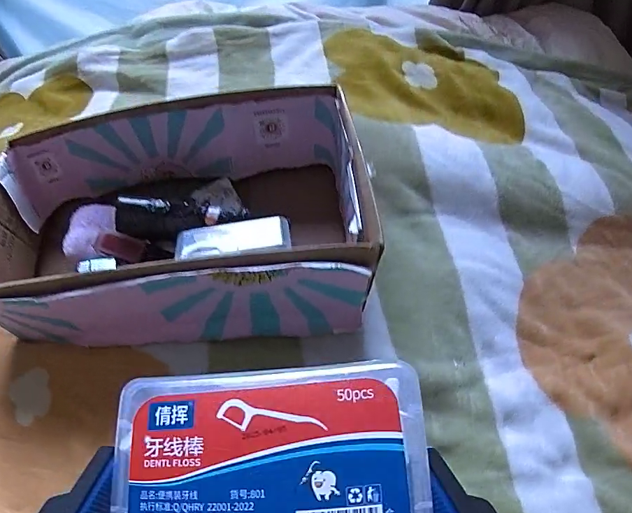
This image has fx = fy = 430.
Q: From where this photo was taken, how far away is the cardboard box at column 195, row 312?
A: 293 millimeters
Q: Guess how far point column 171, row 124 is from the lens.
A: 356 millimeters
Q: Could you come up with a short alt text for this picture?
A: A gripper holds a clear case of dental floss picks in front of an open box with small items inside.
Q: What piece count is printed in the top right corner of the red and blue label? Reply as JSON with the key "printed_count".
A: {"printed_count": "50pcs"}
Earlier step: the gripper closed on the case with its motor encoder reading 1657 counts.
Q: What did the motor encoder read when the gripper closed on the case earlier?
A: The motor encoder read 1657 counts.
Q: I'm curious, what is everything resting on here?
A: The open box rests on a bed-like surface covered with a green and white striped fabric with large flowers.
